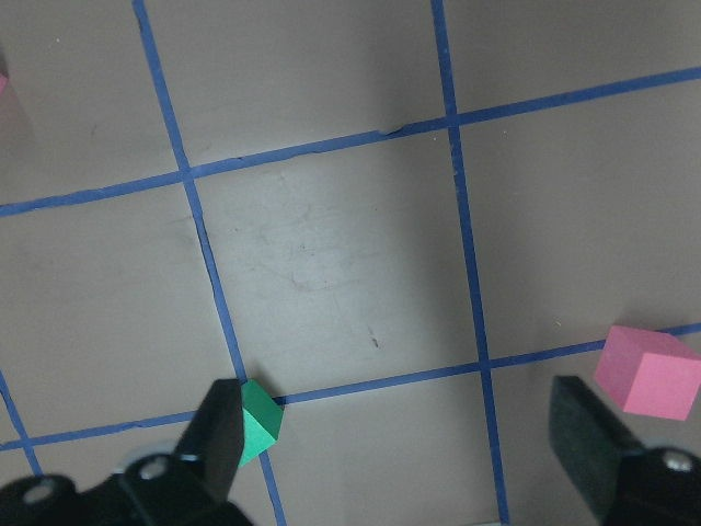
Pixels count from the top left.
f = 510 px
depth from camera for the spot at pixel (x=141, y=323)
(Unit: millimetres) 497
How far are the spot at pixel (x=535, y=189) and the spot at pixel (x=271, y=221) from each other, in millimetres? 241
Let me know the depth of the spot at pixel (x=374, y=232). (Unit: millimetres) 473
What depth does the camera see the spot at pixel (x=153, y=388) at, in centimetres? 51.6
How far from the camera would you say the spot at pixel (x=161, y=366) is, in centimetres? 51.0
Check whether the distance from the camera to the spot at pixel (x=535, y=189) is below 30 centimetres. no
